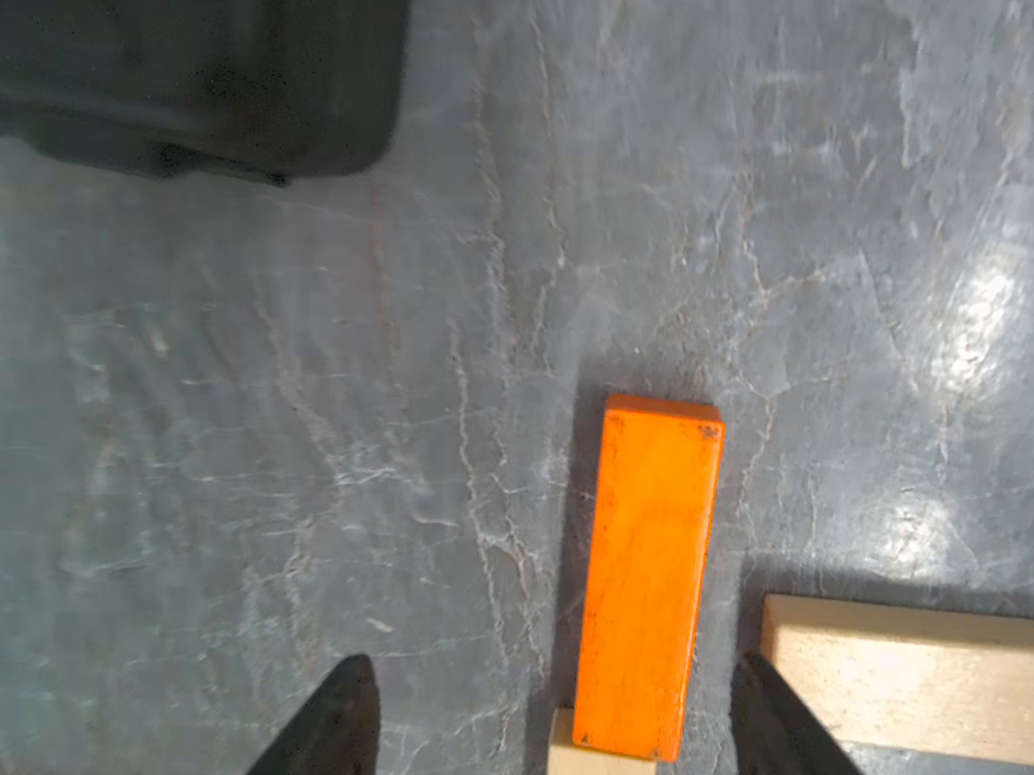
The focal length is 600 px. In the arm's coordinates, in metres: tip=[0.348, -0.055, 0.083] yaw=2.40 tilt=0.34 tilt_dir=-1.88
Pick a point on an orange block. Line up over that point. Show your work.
Orange block: at (648, 574)
Going straight down, the gripper lands at: (594, 535)
Offset right in the picture ≈ 0.013 m
Offset up in the picture ≈ -0.008 m
Picture right, in the arm's axes = (cos(yaw), sin(yaw)) = (cos(2.40), sin(2.40)) = (-0.737, 0.675)
Picture up, in the arm's axes = (-sin(yaw), cos(yaw)) = (-0.675, -0.737)
Move = offset right × picture right + offset up × picture up = 0.013 × (-0.737, 0.675) + (-0.008) × (-0.675, -0.737) = (-0.004, 0.015) m
Goal = tip + move = (0.348, -0.055) + (-0.004, 0.015) = (0.344, -0.040) m
Length of the move = √((-0.004)² + 0.015²) = 0.016 m
Lined up already (within 0.02 m)? 0.016 < 0.02, so yes
